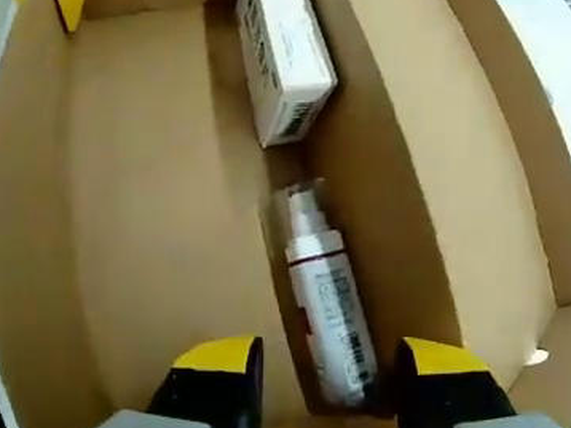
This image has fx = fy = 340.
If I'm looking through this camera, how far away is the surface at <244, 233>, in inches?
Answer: 7.4 inches
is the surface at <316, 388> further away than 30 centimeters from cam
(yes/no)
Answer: No
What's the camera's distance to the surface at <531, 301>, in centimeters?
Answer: 15.7 centimeters
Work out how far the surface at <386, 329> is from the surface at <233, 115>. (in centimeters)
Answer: 15.1 centimeters
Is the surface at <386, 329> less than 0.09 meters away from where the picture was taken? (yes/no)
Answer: No
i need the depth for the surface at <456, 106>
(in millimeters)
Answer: 158 millimeters
